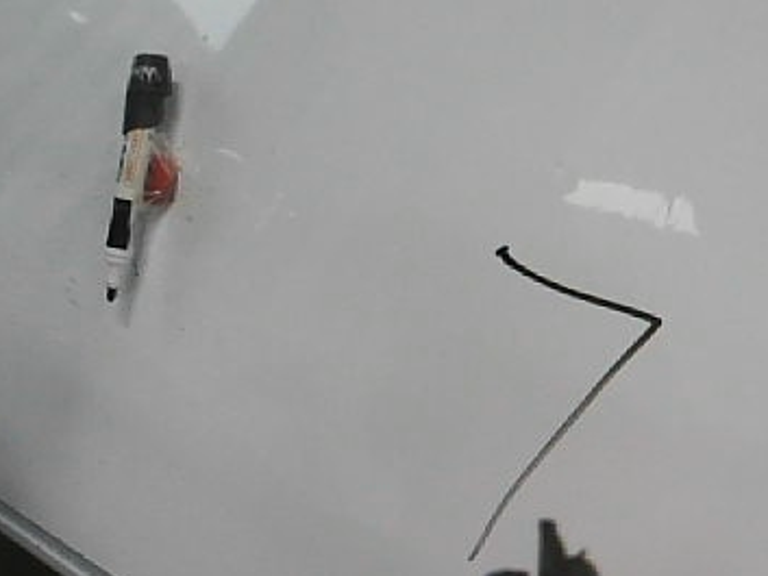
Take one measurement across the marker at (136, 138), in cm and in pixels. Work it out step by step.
Real size ≈ 12.5 cm
Opposite edges: (106, 269), (156, 55)
Size in pixels = √((156 - 106)² + (269 - 55)²) = 220 px
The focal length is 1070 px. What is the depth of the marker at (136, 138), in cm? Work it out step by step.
Distance = focal length × real size / size in pixels = 1070 × 12.5 / 220 = 60.8 cm
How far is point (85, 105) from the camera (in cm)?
67.1
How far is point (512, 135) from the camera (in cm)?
48.8
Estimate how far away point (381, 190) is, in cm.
53.1
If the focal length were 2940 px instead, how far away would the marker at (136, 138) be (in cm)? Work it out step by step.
Distance = focal length × real size / size in pixels = 2940 × 12.5 / 220 = 167.0 cm
